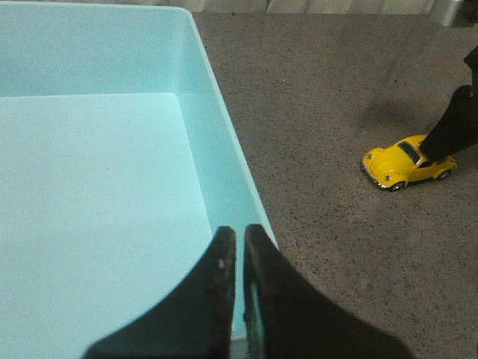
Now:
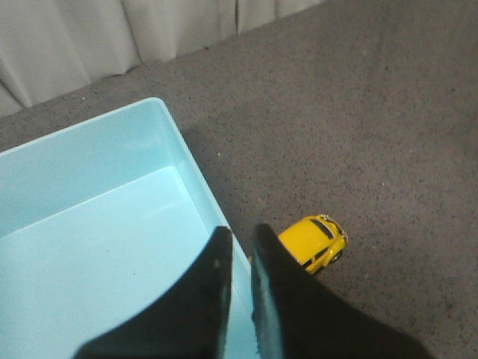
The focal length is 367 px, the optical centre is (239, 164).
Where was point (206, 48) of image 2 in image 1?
[233, 13]
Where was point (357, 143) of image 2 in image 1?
[354, 130]
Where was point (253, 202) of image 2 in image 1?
[244, 148]
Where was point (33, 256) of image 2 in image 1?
[6, 126]
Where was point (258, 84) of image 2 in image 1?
[274, 56]
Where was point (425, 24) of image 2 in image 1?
[437, 59]
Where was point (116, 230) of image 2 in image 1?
[100, 129]
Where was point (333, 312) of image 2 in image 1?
on the gripper
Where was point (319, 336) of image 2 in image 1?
on the gripper
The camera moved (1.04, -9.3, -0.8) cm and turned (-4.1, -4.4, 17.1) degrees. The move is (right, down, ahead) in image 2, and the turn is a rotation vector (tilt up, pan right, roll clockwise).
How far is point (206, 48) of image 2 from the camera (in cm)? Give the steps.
In image 1: (233, 13)
Lens distortion: small
Without the rotation = (233, 13) rotated by (4.1, 4.4, -17.1) degrees = (212, -13)
Disparity in y = -13 - 48 = -61 px
Pixels from centre = -13 - 164 = -177 px
Depth = (focal length * move down - pixels from centre * move ahead) / disparity = (367 * (-9.3) - (-177) * (-0.8)) / (-61) = (-3413.1 - 141.6) / (-61) = -3554.7 / (-61) = 58.3 cm
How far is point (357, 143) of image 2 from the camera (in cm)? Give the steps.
In image 1: (354, 130)
Lens distortion: small
Without the rotation = (354, 130) rotated by (4.1, 4.4, -17.1) degrees = (367, 64)
Disparity in y = 64 - 143 = -79 px
Pixels from centre = 64 - 164 = -100 px
Depth = (focal length * move down - pixels from centre * move ahead) / disparity = (367 * (-9.3) - (-100) * (-0.8)) / (-79) = (-3413.1 - 80) / (-79) = -3493.1 / (-79) = 44.2 cm
